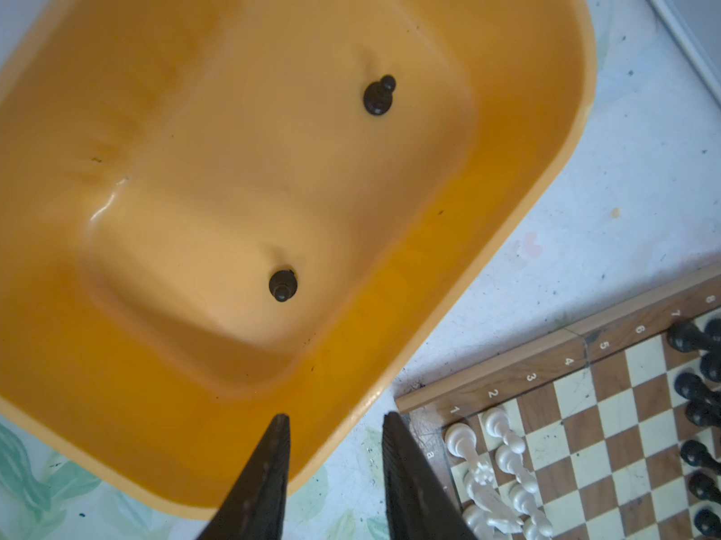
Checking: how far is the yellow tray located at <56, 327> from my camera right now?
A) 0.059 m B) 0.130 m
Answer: B) 0.130 m
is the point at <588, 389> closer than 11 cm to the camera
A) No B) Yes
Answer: A) No
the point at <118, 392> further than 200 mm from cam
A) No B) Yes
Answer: A) No
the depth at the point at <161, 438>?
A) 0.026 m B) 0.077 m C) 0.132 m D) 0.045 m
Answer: C) 0.132 m
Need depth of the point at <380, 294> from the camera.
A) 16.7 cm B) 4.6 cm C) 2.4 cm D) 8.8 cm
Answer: A) 16.7 cm
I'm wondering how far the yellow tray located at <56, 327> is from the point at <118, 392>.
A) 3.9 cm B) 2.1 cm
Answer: A) 3.9 cm
